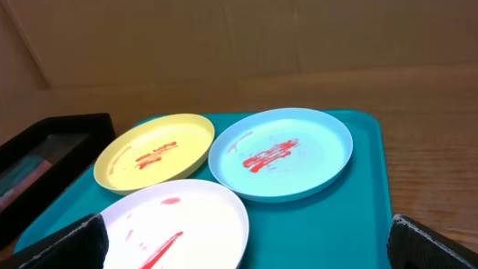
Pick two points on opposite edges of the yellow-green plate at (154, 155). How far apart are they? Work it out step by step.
True span ≈ 18.4 cm
Opposite edges: (94, 169), (213, 136)
Span in the image = sqrt((213 - 94)^2 + (169 - 136)^2) = 123 px
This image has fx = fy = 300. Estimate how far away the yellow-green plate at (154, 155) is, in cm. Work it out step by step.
Distance from the camera = focal length * true span / span in the image = 300 * 18.4 / 123 = 44.9 cm
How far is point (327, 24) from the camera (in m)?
0.552
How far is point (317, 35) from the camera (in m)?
0.570
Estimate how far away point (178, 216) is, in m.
0.334
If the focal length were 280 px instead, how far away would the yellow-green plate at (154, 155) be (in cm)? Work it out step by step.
Distance from the camera = focal length * true span / span in the image = 280 * 18.4 / 123 = 41.9 cm
